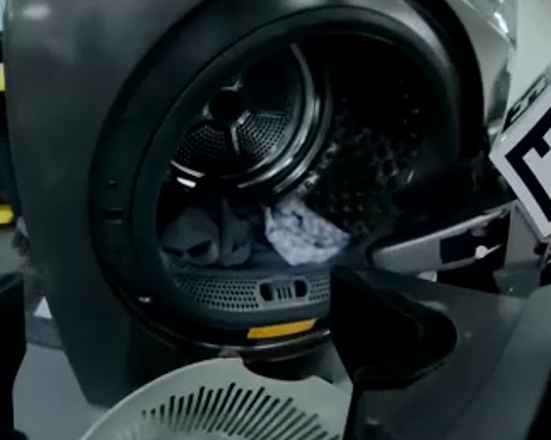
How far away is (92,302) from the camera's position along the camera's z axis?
227 millimetres

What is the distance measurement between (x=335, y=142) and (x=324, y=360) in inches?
19.43

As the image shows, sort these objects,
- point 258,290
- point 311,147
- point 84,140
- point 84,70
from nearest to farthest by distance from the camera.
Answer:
point 84,70
point 84,140
point 258,290
point 311,147

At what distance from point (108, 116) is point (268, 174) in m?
0.632

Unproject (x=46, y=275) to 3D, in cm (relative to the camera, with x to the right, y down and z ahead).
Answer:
(-21.2, 7.0, 19.2)

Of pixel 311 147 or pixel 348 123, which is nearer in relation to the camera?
pixel 348 123

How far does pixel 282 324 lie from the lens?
1.243 feet

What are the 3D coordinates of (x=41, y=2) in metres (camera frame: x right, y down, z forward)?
(-0.132, -0.129, 0.074)

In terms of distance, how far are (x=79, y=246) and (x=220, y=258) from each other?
8.59 inches

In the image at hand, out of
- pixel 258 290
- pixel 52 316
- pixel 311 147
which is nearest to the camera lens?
pixel 52 316

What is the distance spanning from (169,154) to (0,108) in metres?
0.659

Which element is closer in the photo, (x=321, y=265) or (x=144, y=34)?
(x=144, y=34)

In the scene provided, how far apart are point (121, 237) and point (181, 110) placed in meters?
0.129

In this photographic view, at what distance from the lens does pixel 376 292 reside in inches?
3.88

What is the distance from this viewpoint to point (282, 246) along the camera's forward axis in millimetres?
418

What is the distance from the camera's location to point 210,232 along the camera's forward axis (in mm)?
378

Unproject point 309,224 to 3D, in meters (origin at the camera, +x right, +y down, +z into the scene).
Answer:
(0.066, 0.009, 0.532)

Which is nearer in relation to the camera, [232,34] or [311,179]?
[232,34]

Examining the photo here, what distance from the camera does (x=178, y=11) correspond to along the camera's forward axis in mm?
113

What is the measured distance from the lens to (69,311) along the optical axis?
0.743ft

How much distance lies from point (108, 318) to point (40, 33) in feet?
0.930

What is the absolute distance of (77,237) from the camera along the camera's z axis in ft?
0.586

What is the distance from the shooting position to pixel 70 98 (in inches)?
4.59
